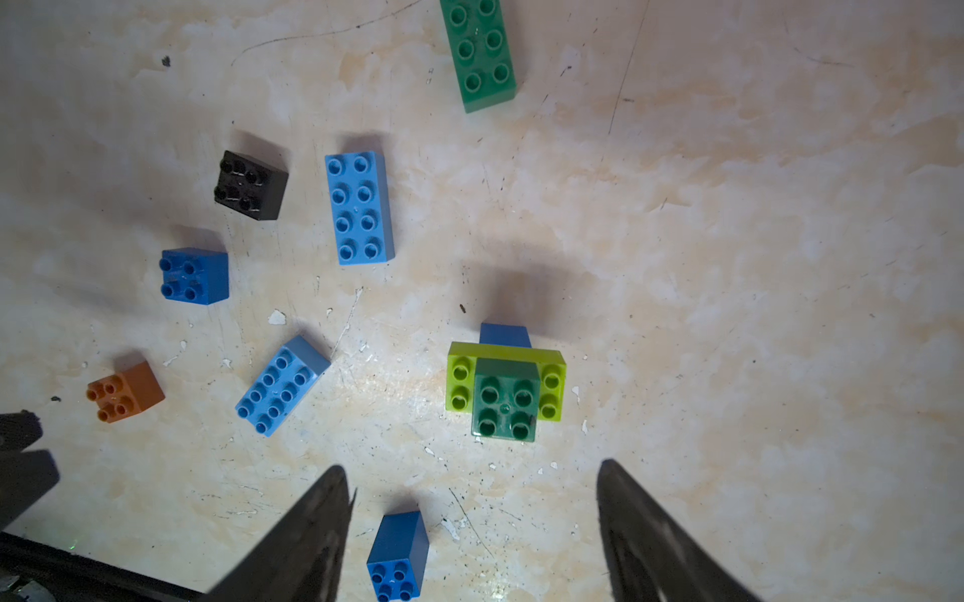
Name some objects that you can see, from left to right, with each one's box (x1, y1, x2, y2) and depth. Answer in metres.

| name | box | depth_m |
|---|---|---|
| orange toy brick | [86, 361, 165, 423] | 0.248 |
| blue toy brick | [159, 248, 229, 305] | 0.226 |
| black toy brick | [214, 150, 288, 221] | 0.213 |
| blue toy brick | [235, 336, 330, 436] | 0.234 |
| blue toy brick | [325, 152, 395, 265] | 0.208 |
| blue toy brick | [367, 511, 429, 602] | 0.235 |
| lime green toy brick | [440, 0, 517, 113] | 0.189 |
| lime green toy brick | [446, 342, 566, 422] | 0.182 |
| green toy brick | [472, 358, 540, 442] | 0.163 |
| blue toy brick | [479, 323, 532, 349] | 0.224 |

